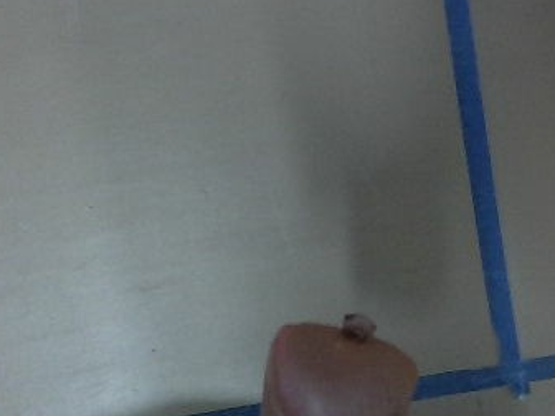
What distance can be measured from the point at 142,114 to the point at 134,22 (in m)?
0.038

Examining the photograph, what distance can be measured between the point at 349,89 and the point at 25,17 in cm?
13.8

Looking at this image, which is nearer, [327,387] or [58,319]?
[327,387]

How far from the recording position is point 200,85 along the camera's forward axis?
0.321m

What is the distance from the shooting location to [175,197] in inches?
12.79

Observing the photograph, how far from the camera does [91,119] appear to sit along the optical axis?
1.059 ft

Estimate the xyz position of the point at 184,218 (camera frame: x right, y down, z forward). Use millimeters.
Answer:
(-40, 5, 325)

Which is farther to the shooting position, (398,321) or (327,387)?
(398,321)

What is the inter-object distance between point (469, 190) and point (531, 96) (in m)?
0.046

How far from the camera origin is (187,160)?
0.323m

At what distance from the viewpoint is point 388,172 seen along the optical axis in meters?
0.322

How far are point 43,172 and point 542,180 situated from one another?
210 millimetres

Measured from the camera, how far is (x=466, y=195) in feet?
1.055

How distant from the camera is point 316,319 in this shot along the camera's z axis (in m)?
0.328

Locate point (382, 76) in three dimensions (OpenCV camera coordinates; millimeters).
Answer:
(44, -55, 318)

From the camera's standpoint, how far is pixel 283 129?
12.65 inches

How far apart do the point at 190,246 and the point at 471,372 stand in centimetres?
13.1

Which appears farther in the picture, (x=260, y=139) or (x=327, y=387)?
(x=260, y=139)

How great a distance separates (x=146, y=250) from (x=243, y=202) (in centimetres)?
4.7

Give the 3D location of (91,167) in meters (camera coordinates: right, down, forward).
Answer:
(-0.079, -0.017, 0.325)

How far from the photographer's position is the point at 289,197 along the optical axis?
0.324 meters
